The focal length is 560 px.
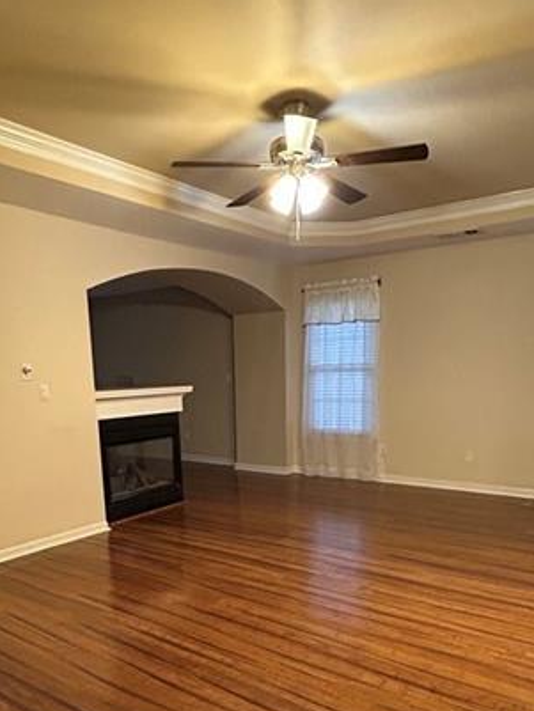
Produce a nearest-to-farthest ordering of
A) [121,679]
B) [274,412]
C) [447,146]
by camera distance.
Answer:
[121,679] → [447,146] → [274,412]

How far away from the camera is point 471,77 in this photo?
3.14 metres

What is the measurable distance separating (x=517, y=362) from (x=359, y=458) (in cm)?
195

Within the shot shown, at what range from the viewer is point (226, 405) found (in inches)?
304

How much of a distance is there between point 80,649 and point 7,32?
2.74 meters

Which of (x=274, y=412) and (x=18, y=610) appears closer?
(x=18, y=610)

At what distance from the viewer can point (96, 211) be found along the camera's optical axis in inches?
176

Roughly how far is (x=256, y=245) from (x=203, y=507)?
2641mm

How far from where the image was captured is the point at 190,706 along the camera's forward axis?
6.61 feet

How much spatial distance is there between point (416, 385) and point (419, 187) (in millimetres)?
2154

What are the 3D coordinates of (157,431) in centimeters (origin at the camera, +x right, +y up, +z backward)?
(-108, -78, -544)

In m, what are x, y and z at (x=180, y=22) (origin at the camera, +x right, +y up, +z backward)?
(-0.36, 1.30, -2.63)

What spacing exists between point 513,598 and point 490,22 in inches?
109

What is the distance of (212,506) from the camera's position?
538 centimetres

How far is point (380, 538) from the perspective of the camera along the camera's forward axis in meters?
4.23

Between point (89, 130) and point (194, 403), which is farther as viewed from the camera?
point (194, 403)

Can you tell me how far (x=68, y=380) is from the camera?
448cm

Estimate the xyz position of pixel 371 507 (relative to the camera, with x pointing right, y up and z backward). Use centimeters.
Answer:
(100, -148, -519)

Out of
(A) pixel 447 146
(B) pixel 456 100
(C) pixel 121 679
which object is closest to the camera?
(C) pixel 121 679

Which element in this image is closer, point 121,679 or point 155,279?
point 121,679

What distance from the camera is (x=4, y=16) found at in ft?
8.43

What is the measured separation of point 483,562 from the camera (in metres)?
3.64

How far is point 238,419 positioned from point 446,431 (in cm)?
270
